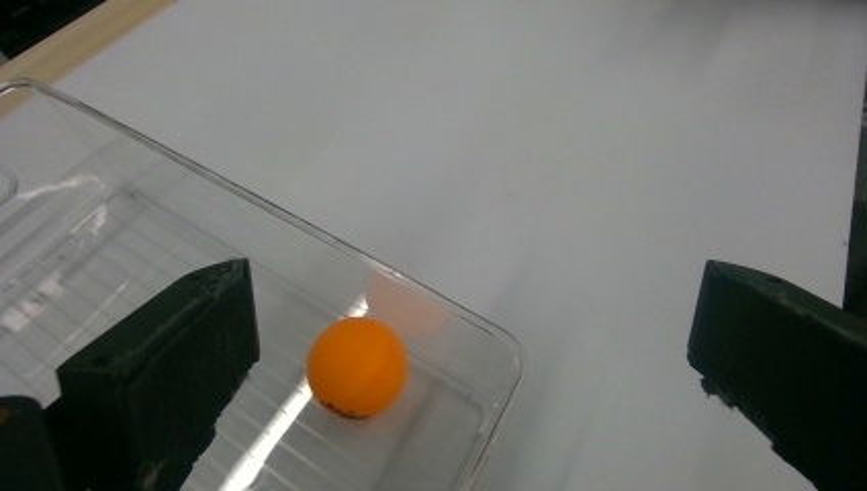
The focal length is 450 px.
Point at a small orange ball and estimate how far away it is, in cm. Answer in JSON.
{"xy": [356, 361], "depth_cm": 16.9}
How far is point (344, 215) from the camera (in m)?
0.257
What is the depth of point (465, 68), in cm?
32.0
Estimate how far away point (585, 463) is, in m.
0.186
